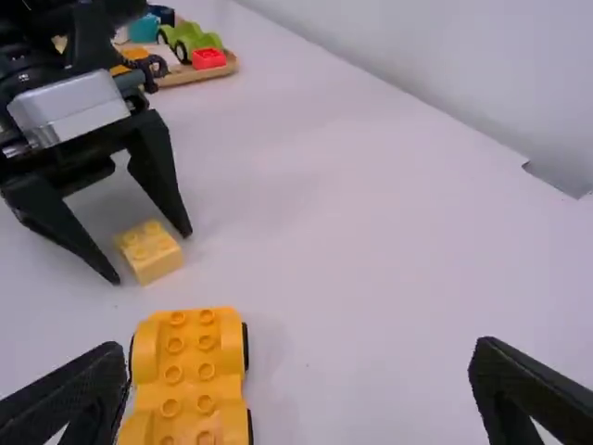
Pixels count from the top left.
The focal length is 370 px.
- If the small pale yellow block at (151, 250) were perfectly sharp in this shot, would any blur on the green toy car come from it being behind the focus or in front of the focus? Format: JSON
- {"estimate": "behind the focus"}
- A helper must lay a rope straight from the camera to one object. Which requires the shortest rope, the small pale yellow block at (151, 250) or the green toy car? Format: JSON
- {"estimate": "the small pale yellow block"}
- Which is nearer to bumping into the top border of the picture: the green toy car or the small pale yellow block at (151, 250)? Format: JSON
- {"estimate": "the green toy car"}
